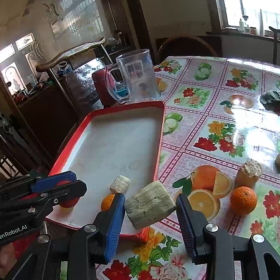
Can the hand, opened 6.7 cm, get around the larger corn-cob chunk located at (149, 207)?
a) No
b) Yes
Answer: b) Yes
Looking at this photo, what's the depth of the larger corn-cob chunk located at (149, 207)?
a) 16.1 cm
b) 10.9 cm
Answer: b) 10.9 cm
